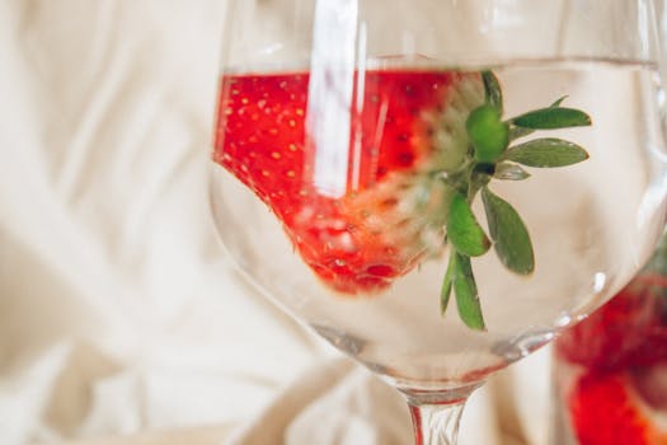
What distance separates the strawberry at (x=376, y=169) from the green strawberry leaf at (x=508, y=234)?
The vector from the strawberry at (x=376, y=169) to the green strawberry leaf at (x=508, y=234) has a length of 2.5 cm.
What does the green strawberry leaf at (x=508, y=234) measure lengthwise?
A ruler laid along the green strawberry leaf at (x=508, y=234) would read about 1.6 cm.
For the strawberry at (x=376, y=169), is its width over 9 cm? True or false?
false
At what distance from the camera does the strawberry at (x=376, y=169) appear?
The strawberry at (x=376, y=169) sits 23.3 cm from the camera.
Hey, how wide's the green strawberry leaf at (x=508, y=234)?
Edge to edge, the green strawberry leaf at (x=508, y=234) spans 0.6 cm.
